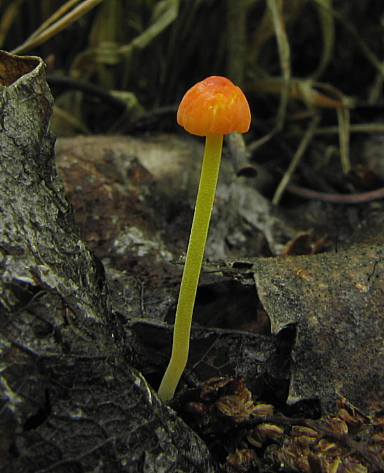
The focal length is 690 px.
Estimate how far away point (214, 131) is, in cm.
6.4
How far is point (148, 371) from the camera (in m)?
0.075
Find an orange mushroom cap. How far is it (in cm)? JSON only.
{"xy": [214, 108], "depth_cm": 6.3}
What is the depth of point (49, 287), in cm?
6.4
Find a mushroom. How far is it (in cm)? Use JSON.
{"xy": [210, 122], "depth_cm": 6.3}
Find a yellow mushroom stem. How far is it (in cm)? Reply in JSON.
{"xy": [193, 265], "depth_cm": 7.0}
